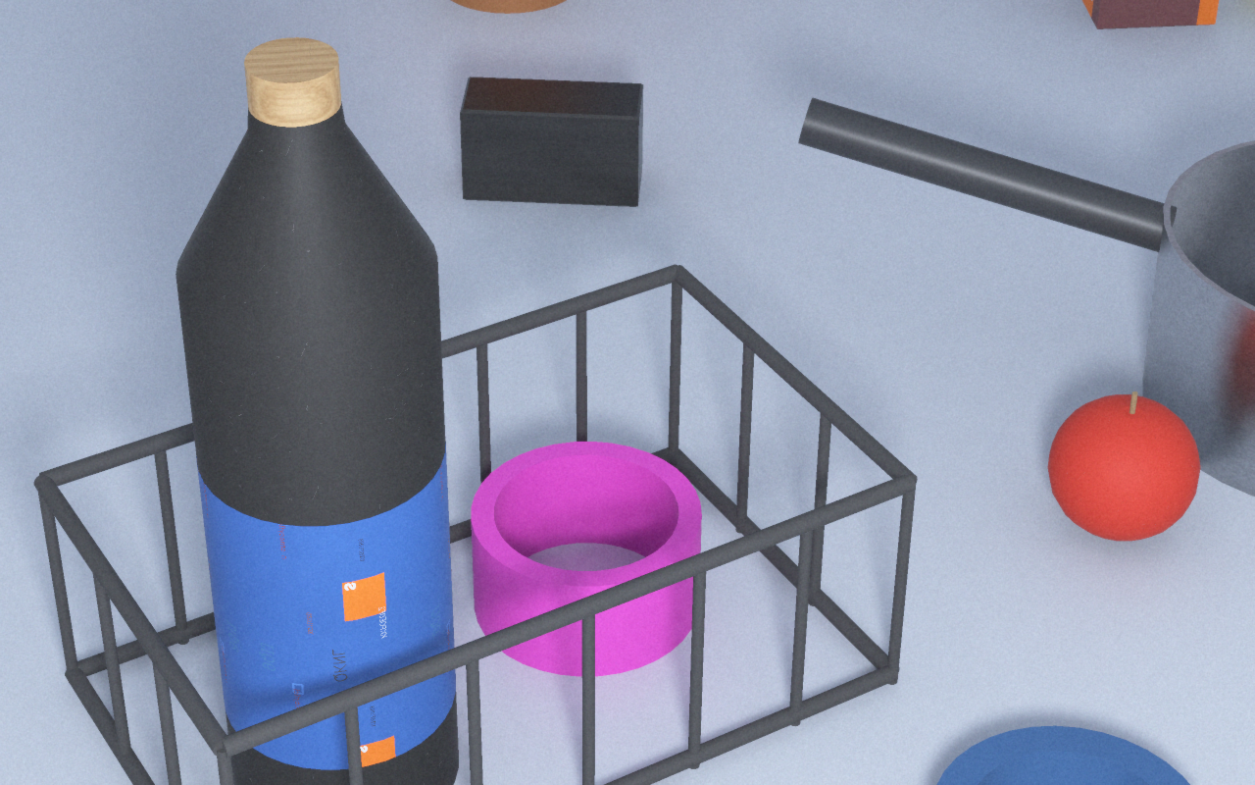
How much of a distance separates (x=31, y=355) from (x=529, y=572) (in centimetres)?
32.8

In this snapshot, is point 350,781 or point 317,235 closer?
point 317,235

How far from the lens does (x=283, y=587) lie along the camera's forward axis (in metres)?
0.90

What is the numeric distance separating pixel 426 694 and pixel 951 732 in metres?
0.22

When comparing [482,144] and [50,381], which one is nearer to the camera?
[50,381]

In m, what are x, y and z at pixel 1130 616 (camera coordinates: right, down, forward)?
(0.211, 0.094, 1.087)

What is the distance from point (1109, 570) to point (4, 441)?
497 mm

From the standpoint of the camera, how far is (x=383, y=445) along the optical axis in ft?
2.88

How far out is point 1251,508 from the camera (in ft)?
3.76

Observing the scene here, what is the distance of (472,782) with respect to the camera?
949 mm

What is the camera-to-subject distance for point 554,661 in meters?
1.05

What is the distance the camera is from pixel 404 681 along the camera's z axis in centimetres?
89.9

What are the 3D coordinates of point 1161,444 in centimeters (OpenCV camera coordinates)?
(22.5, 2.2, 109.3)

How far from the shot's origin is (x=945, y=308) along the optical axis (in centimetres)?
127.1

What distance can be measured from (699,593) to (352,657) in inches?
5.16

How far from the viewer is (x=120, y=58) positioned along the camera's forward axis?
57.74 inches

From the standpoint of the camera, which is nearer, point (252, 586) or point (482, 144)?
point (252, 586)

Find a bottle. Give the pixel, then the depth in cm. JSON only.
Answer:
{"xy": [320, 437], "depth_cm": 86.4}
